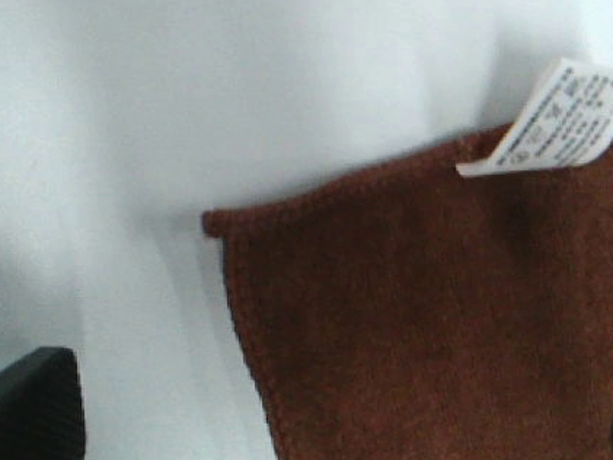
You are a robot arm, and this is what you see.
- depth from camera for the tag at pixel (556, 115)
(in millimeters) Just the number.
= 132
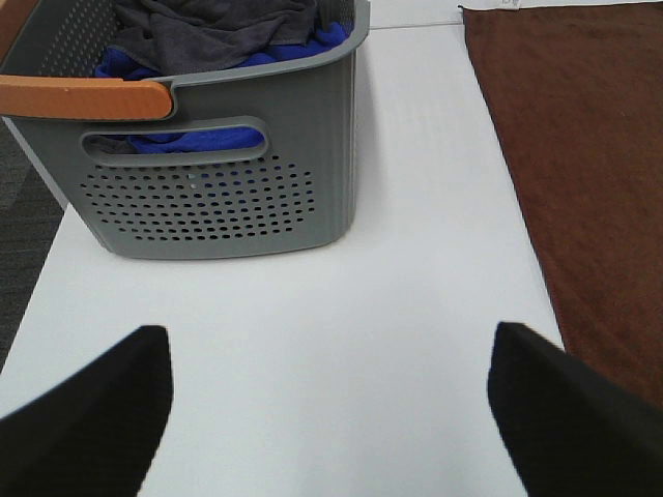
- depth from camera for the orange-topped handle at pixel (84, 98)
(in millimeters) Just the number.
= 296
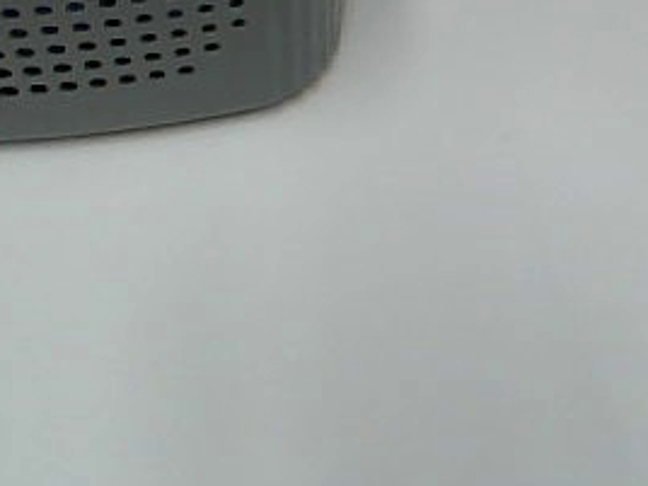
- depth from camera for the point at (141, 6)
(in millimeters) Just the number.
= 376
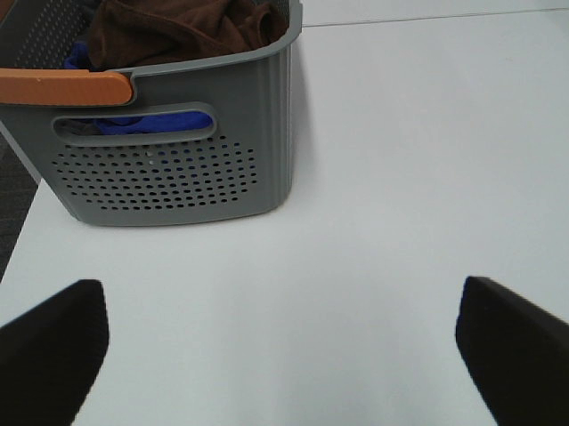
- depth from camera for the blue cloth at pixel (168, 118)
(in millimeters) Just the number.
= 330
